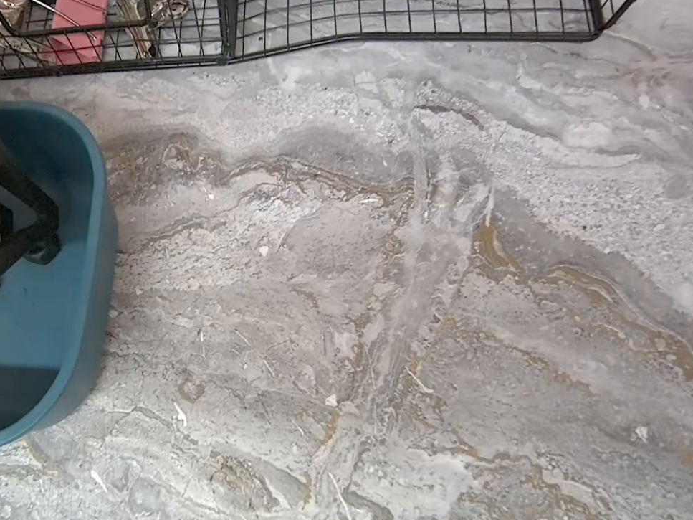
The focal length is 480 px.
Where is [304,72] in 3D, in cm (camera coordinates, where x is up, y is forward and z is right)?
(11.3, 32.7, -3.0)

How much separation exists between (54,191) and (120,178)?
0.043m

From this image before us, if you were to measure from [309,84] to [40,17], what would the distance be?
0.667ft

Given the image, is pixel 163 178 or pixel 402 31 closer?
pixel 163 178

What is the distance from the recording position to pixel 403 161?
0.315 m

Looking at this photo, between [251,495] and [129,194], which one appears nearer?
[251,495]

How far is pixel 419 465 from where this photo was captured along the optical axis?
0.848 ft

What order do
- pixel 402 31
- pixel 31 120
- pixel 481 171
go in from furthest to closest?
pixel 402 31 → pixel 481 171 → pixel 31 120

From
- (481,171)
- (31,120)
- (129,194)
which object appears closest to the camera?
(31,120)

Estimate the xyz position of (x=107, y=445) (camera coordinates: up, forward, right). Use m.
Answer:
(-0.095, 0.233, -0.128)

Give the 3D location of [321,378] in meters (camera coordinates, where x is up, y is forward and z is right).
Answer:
(-0.060, 0.264, -0.015)

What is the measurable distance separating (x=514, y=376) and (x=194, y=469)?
0.172 metres

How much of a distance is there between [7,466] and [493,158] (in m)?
0.324

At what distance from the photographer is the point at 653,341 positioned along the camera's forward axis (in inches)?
11.74

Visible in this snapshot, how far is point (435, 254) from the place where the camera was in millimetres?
298

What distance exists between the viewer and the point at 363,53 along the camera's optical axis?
0.336 m

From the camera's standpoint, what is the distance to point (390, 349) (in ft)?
0.905

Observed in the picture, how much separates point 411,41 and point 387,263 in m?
0.141

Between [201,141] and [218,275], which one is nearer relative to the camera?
[218,275]

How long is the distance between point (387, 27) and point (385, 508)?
270 millimetres

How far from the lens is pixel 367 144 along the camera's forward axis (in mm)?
315

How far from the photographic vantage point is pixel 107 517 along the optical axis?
222 mm

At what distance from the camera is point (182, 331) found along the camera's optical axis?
26.1 centimetres
